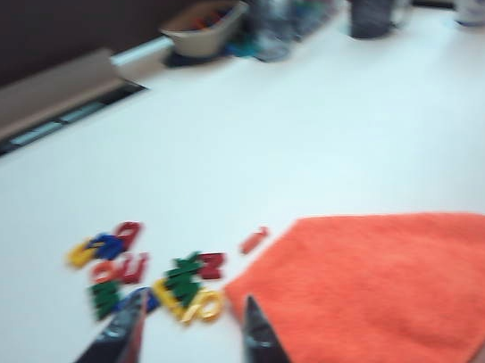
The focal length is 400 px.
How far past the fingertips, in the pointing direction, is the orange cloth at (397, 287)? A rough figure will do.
141 millimetres.
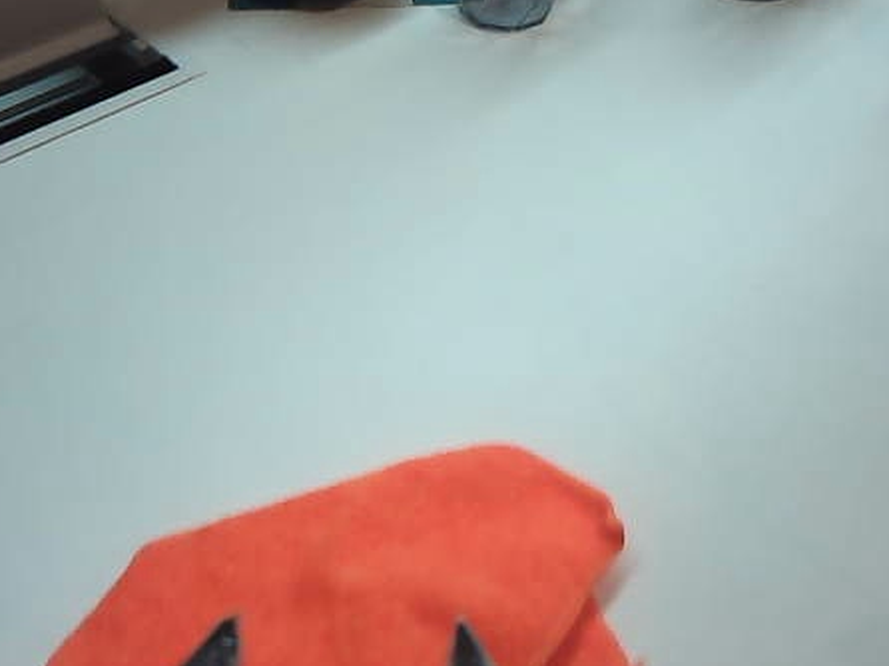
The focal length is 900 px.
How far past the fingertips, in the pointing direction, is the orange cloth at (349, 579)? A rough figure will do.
161 millimetres.
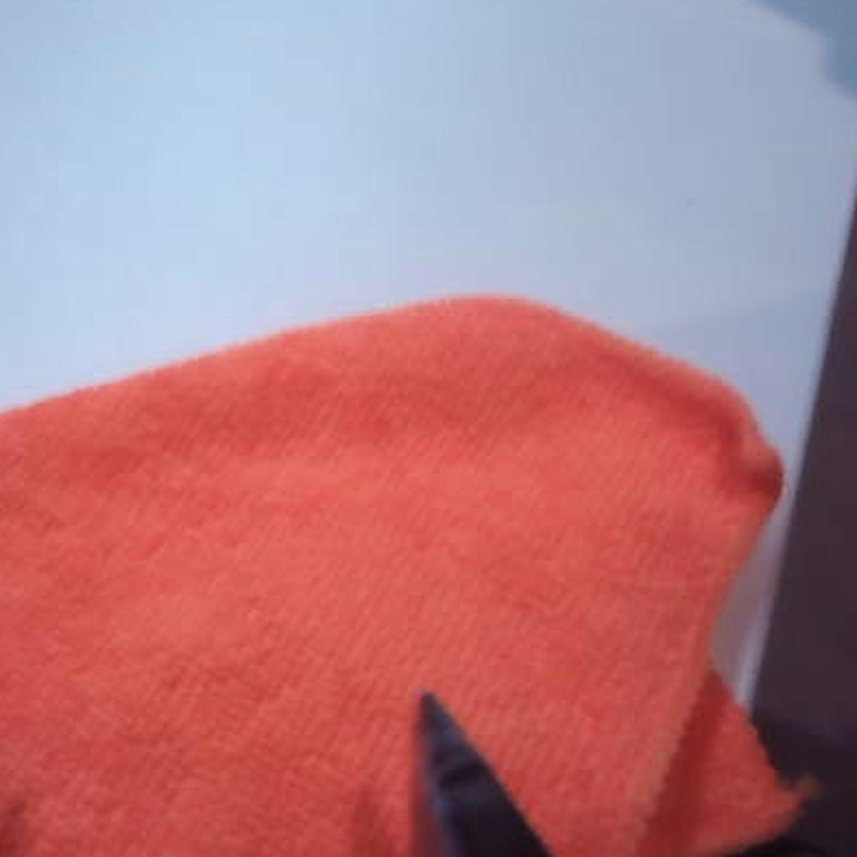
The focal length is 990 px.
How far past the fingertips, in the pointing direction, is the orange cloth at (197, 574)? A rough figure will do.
62 millimetres.
